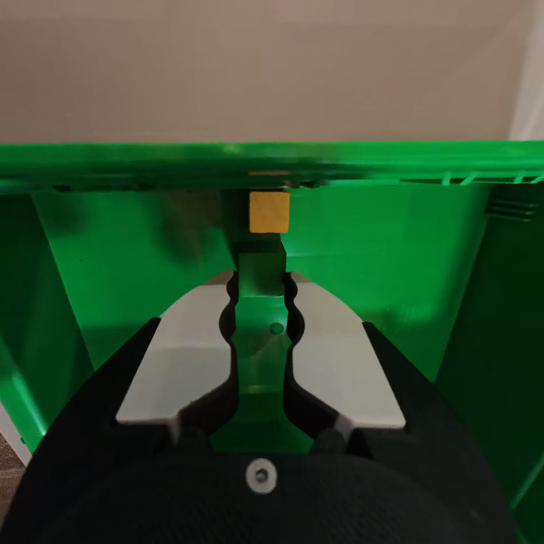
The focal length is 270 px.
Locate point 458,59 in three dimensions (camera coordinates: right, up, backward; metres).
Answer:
(0.092, 0.104, -0.144)

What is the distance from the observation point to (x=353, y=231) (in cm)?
16.7

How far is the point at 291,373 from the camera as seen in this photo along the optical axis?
0.243ft

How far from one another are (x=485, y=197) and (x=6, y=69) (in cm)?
25.5

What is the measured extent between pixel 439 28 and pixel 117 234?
0.192 metres

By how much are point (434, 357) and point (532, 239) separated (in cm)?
10.4

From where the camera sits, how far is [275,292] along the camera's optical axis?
0.474 feet

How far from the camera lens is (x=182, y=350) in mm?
80

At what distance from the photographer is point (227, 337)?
101 millimetres

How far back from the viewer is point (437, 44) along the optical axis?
0.141 metres

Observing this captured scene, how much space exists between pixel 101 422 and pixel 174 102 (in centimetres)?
14.1

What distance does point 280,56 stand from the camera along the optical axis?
136 mm

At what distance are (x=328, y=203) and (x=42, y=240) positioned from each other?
0.161 metres

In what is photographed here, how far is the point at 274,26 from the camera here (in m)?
0.131

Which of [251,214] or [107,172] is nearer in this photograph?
[107,172]

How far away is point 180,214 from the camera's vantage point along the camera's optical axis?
0.153 meters

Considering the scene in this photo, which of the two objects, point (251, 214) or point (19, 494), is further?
point (251, 214)

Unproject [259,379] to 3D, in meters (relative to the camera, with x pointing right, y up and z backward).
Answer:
(-0.010, -0.084, -0.203)

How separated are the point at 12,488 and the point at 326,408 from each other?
1978mm

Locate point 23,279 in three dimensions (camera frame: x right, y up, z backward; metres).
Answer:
(-0.127, -0.005, -0.133)
